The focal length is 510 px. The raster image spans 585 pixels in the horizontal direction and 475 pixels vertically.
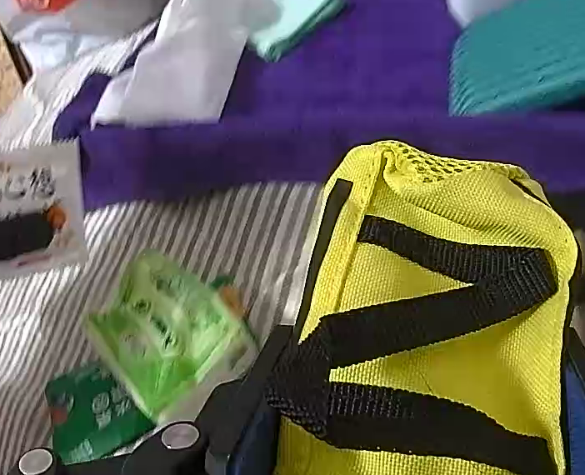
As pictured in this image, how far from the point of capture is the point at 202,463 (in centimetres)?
8.0

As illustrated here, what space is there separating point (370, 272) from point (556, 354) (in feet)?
0.147

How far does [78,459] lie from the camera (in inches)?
8.43

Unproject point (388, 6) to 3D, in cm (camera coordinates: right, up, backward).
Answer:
(6.0, 15.8, -32.2)

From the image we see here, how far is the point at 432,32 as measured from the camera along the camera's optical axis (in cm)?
28.9

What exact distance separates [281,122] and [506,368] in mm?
169

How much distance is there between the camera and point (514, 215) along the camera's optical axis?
110mm

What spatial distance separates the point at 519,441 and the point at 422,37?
0.262 m

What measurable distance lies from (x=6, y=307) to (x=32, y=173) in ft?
0.398

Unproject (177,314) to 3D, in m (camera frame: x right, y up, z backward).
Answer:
(-0.049, -0.032, -0.208)

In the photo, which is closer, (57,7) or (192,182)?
(192,182)

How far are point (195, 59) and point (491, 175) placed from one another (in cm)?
24.5

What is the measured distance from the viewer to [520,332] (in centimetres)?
10.1

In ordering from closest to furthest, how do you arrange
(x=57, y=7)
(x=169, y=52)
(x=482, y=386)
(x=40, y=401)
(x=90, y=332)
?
(x=482, y=386) → (x=90, y=332) → (x=40, y=401) → (x=169, y=52) → (x=57, y=7)

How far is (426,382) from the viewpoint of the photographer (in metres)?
0.098

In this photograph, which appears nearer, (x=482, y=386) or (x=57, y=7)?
(x=482, y=386)

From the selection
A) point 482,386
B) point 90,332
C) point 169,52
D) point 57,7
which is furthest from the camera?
point 57,7

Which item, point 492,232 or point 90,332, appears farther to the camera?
point 90,332

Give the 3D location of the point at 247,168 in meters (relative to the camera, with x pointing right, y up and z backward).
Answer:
(-0.023, 0.035, -0.263)

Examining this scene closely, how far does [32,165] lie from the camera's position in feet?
0.762

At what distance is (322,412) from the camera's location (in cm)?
9.6

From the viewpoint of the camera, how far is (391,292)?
0.362ft

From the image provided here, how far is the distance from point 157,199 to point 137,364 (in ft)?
0.390
